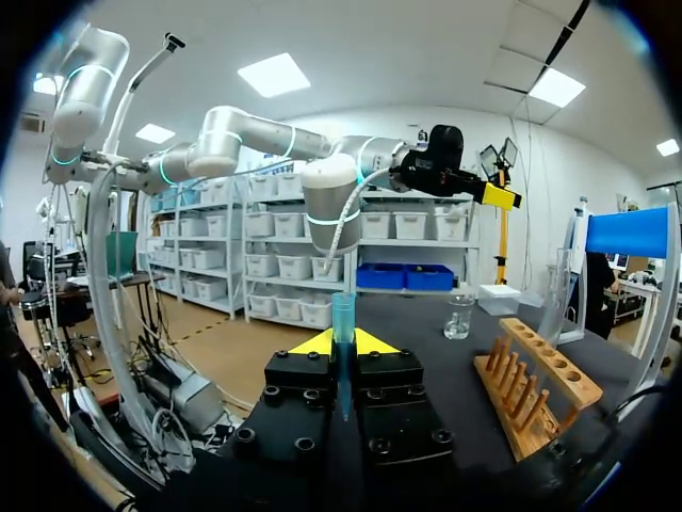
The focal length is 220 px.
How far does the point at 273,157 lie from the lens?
2.722 metres

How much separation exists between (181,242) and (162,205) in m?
0.727

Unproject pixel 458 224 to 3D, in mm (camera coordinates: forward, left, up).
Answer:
(1746, -967, 212)

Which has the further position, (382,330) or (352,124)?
(352,124)

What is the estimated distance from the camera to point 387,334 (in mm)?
468

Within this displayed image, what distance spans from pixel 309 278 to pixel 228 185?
4.748 ft

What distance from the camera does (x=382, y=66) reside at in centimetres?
166.2

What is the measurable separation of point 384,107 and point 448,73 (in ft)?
3.198

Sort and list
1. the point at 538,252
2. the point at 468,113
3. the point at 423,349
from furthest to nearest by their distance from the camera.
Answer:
1. the point at 468,113
2. the point at 538,252
3. the point at 423,349

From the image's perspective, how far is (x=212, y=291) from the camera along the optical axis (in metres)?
2.511

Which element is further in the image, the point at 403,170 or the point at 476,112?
the point at 476,112

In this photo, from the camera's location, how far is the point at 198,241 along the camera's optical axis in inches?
114.06

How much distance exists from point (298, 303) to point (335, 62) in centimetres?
241.0

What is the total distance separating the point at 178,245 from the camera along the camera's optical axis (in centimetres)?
259.6

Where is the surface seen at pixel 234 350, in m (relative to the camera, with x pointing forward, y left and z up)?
(1.628, 0.951, -0.869)

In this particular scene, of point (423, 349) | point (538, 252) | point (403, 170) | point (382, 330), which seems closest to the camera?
point (403, 170)

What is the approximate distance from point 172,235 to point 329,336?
3704 mm

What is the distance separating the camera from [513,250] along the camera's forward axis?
2.014 metres

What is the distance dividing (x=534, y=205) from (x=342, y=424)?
292.0 cm

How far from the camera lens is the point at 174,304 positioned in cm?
246.2

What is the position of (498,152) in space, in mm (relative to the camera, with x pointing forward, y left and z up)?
(2053, -1827, 1164)

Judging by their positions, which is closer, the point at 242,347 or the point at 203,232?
the point at 242,347

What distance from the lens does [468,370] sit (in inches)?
11.41
